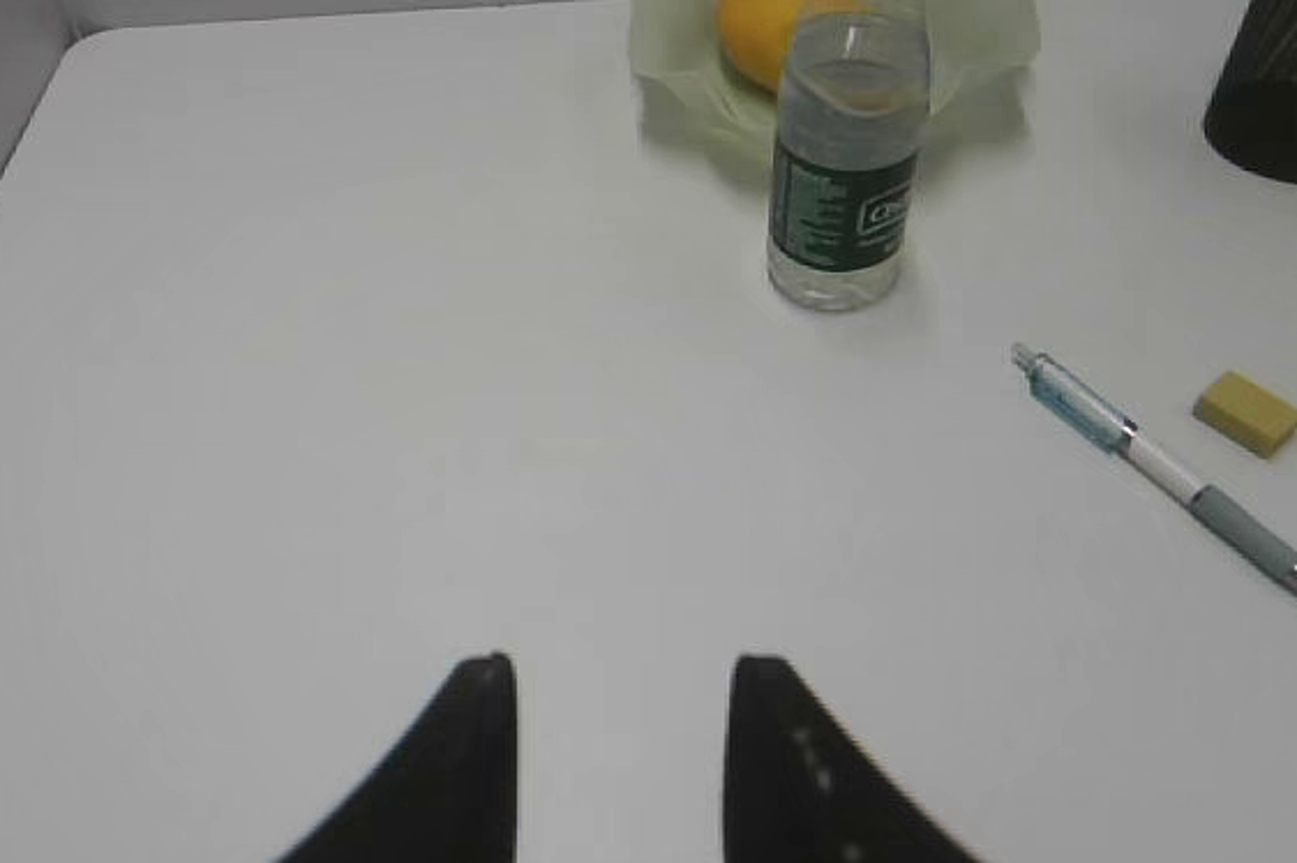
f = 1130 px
From this photo, how wide is the small yellow eraser block at column 1249, row 414?
Answer:
Approx. 2.5 centimetres
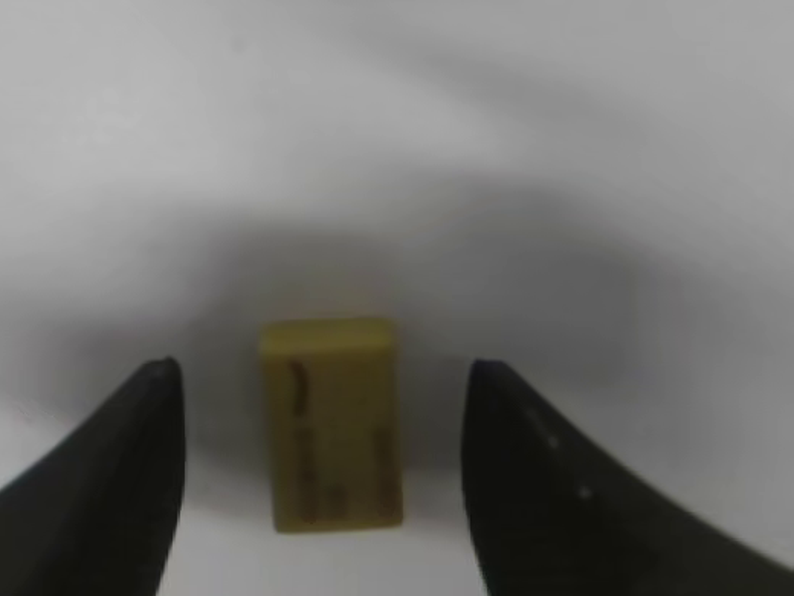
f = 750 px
From this photo, how wide is the yellow eraser at column 330, row 425?
Answer:
Approx. 2.0 centimetres
